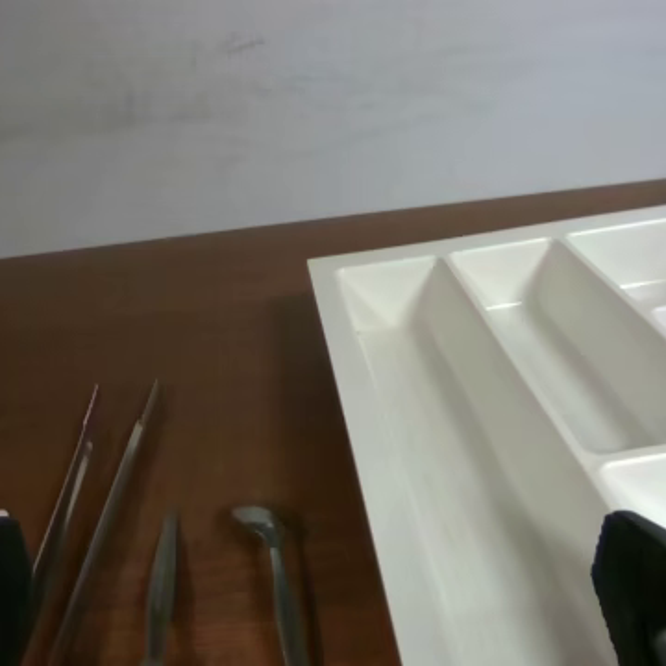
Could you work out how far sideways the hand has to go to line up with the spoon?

left by 3.1 cm

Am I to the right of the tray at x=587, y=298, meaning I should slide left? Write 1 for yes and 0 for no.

0

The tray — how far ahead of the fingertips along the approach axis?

approx. 28.5 cm

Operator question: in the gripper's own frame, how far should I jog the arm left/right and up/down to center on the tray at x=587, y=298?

right by 17.4 cm and down by 7.6 cm

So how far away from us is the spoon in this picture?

approx. 30.0 cm

